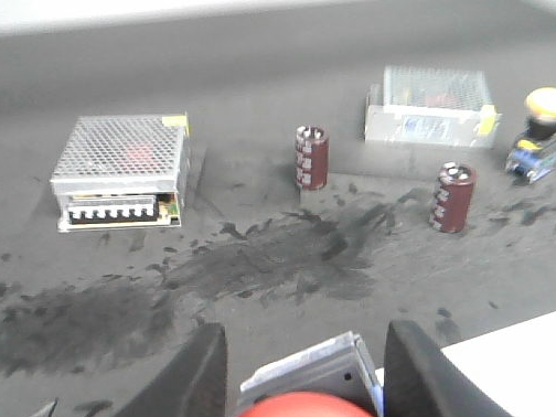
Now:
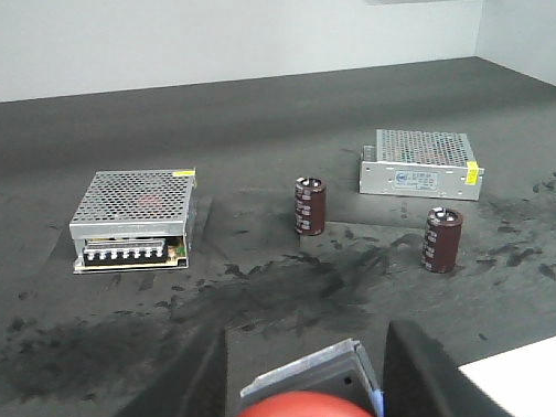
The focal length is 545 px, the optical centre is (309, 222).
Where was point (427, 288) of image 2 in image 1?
[435, 250]
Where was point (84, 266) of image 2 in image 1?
[69, 224]
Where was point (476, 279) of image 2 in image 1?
[487, 240]
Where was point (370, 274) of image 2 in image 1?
[374, 233]
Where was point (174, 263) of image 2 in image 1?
[166, 221]
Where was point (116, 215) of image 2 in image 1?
[101, 169]
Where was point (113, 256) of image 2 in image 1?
[100, 214]
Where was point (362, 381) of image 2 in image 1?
moved
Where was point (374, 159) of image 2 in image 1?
[382, 102]
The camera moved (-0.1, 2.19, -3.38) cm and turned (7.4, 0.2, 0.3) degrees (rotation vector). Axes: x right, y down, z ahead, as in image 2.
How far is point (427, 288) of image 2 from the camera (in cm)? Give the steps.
Same point in image 1: (435, 250)
Lens distortion: small
With the camera's turn undone = (435, 250) rotated by (-7.4, -0.2, -0.3) degrees = (435, 321)
Shift in y = 321 - 288 = 33 px
Pixels from centre = 321 - 222 = 99 px
Depth = (focal length * move down - pixels from centre * move ahead) / shift = (545 * 2.19 - 99 * (-3.38)) / 33 = (1193.55 - (-334.62)) / 33 = 1528.17 / 33 = 46.3 cm
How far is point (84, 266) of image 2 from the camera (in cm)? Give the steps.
Same point in image 1: (69, 224)
Lens distortion: small
With the camera's turn undone = (69, 224) rotated by (-7.4, -0.2, -0.3) degrees = (65, 296)
Shift in y = 296 - 266 = 30 px
Pixels from centre = 296 - 222 = 74 px
Depth = (focal length * move down - pixels from centre * move ahead) / shift = (545 * 2.19 - 74 * (-3.38)) / 30 = (1193.55 - (-250.12)) / 30 = 1443.67 / 30 = 48.1 cm
